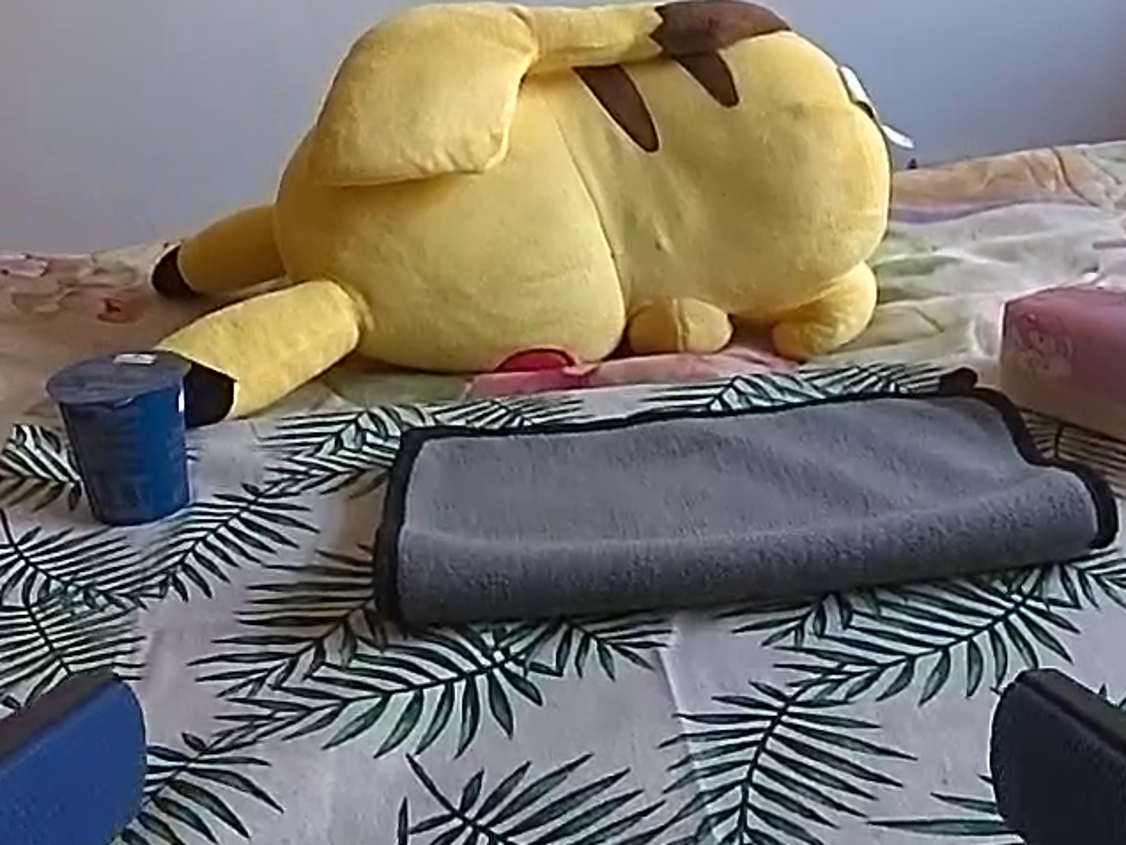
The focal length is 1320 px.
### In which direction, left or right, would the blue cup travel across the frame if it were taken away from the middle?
Left.

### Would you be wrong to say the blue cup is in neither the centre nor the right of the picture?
No.

